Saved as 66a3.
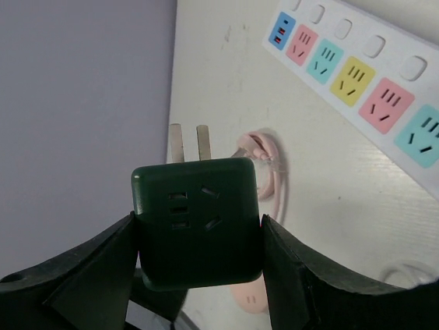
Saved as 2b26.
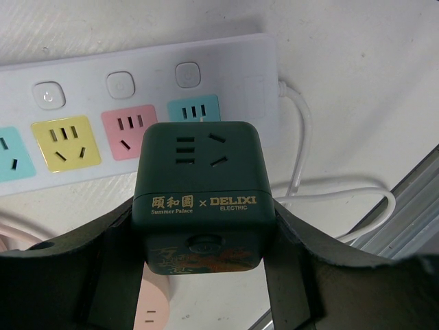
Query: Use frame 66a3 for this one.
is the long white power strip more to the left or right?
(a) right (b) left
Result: a
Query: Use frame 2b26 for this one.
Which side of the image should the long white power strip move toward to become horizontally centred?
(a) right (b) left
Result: a
